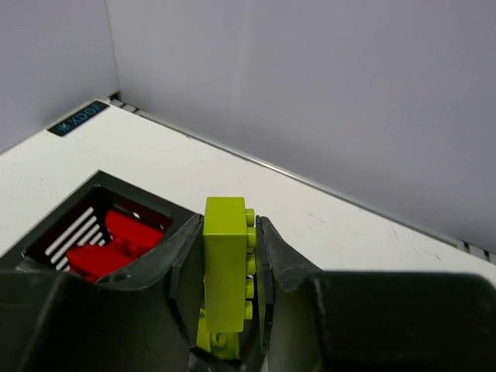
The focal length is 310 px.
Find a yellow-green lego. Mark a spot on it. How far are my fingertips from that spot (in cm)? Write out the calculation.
Where the fingertips would meet: at (231, 223), depth ≈ 14.9 cm
Yellow-green lego: at (229, 236), depth ≈ 13.0 cm
Forward = object depth − fingertip depth = 13.0 − 14.9 = -1.9 cm
Right of the fingertips ≈ 0.0 cm
Down from the fingertips ≈ 0.4 cm
Straight-line distance = √(forward² + right² + down²) = √((-1.9)² + 0.0² + 0.4²) = 1.9 cm
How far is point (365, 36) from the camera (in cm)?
36.7
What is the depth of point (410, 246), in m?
0.426
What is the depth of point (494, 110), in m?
0.359
